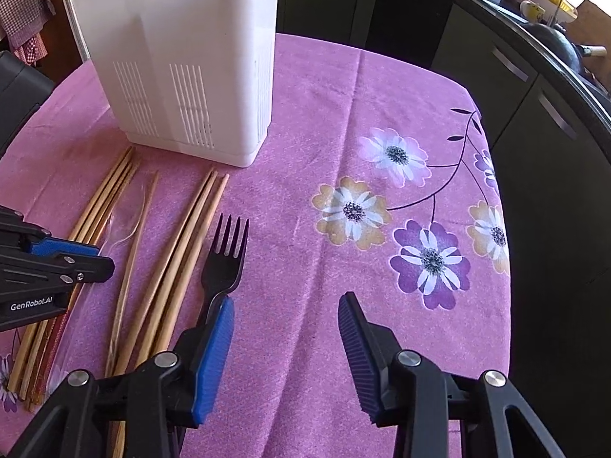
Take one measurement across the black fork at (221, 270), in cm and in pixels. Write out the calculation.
True span: about 2.6 cm
Edge pixels: (203, 267), (241, 275)
Apparent span = sqrt((241 - 203)^2 + (275 - 267)^2) = 39 px
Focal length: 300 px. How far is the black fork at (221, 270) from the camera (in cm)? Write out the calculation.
Depth = focal length * true span / apparent span = 300 * 2.6 / 39 = 20.0 cm
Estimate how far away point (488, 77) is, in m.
0.550
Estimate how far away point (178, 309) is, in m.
0.181
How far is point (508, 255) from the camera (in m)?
0.214
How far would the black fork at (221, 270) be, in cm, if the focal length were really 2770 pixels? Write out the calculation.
Depth = focal length * true span / apparent span = 2770 * 2.6 / 39 = 184.7 cm
